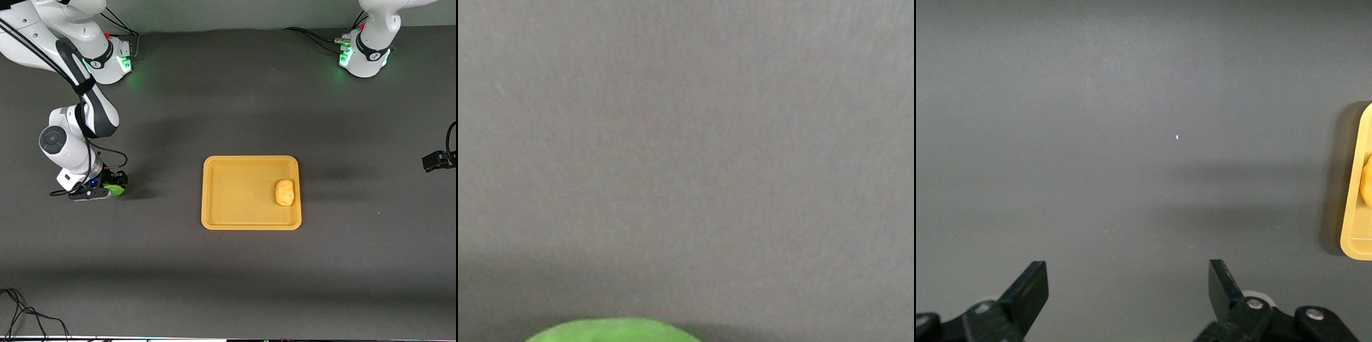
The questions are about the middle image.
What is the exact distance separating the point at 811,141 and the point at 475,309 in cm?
10.3

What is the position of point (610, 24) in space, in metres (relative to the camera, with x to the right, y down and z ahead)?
(-0.020, -0.039, 0.185)

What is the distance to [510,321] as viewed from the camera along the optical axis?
18.7 cm

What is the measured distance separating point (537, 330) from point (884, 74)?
117 millimetres

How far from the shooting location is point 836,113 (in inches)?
7.45

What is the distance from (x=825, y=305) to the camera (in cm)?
19.1

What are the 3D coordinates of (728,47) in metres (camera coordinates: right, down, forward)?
(0.011, -0.033, 0.187)

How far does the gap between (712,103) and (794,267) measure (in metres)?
0.050

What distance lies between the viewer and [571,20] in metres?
0.184

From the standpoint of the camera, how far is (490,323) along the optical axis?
0.186m

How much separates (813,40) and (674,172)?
51mm

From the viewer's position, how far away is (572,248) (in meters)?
0.187

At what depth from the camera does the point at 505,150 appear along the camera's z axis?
185 millimetres

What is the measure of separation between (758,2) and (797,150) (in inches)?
1.59

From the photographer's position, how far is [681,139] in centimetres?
18.7

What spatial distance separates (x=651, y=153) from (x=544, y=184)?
0.099 feet

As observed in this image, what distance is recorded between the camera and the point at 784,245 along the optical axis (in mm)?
190

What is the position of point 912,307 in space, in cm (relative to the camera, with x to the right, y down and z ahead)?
(6.2, 3.8, 19.3)
